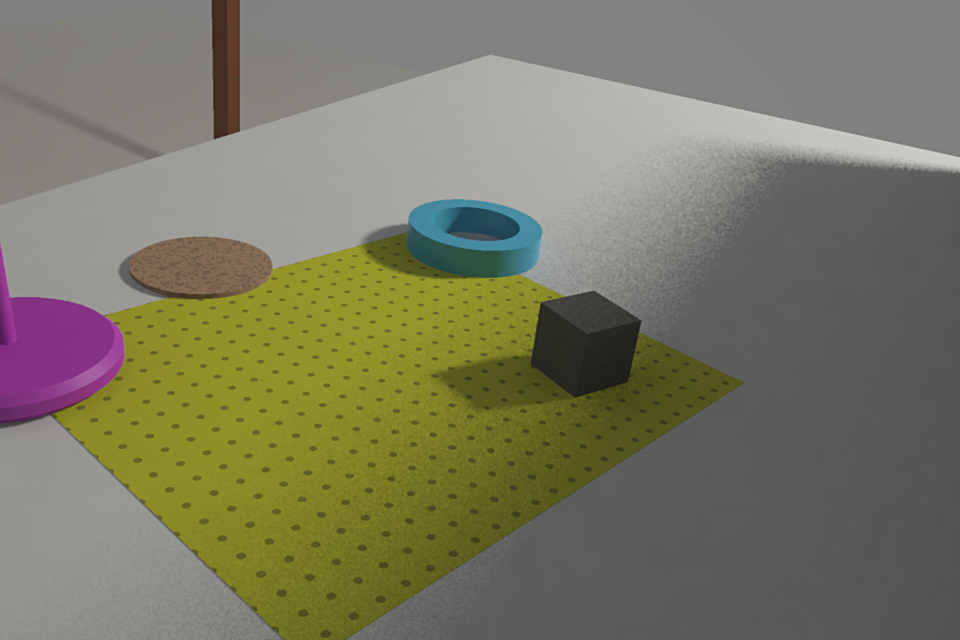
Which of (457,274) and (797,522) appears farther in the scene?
(457,274)

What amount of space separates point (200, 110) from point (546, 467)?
163.78 inches

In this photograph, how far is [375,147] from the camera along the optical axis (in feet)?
3.35

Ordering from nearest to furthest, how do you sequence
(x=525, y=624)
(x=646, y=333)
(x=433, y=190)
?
1. (x=525, y=624)
2. (x=646, y=333)
3. (x=433, y=190)

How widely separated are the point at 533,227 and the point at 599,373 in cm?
22.5

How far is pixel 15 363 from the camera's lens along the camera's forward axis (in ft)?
1.73

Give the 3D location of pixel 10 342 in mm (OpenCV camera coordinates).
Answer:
(-277, 13, 546)

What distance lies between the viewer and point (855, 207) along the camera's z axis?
103.1 centimetres

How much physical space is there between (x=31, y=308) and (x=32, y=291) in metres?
0.07

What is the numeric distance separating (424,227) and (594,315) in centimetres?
21.6

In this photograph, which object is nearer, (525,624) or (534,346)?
(525,624)

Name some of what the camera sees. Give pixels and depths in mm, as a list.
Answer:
- coaster (200, 267): 697 mm

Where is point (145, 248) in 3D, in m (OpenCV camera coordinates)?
(-0.258, -0.055, 0.716)

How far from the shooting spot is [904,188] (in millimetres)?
1120

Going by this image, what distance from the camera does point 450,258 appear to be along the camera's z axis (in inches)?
29.30

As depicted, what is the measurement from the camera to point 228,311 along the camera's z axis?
650mm

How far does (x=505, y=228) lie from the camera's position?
2.684 ft

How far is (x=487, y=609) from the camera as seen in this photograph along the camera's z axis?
0.43 m
